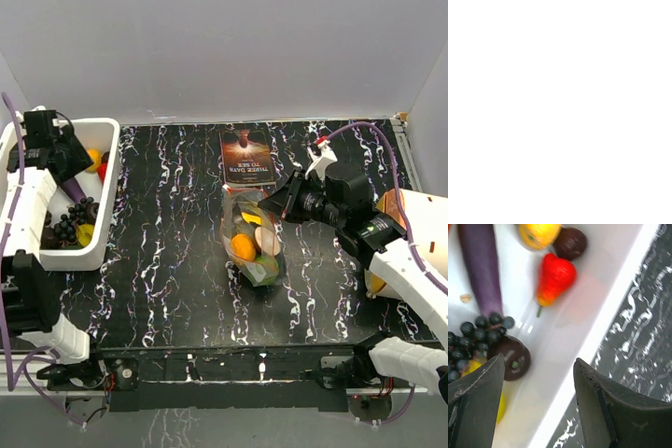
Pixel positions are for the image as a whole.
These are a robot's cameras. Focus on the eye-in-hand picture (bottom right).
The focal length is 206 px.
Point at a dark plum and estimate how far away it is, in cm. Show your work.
Pixel: (511, 358)
Endpoints: (498, 342), (524, 374)
Apparent size = sqrt((524 - 498)^2 + (374 - 342)^2) = 41 px
Real size: about 5.7 cm
Depth = focal length * real size / apparent size = 206 * 5.7 / 41 = 28.6 cm
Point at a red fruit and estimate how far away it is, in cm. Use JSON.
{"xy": [554, 275], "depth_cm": 28.5}
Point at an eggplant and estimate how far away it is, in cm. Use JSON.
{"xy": [481, 263], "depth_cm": 26.9}
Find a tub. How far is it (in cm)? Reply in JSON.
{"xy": [608, 301], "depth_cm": 20.9}
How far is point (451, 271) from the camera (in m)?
0.30
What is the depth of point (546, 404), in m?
0.21
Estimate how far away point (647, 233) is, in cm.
21.3
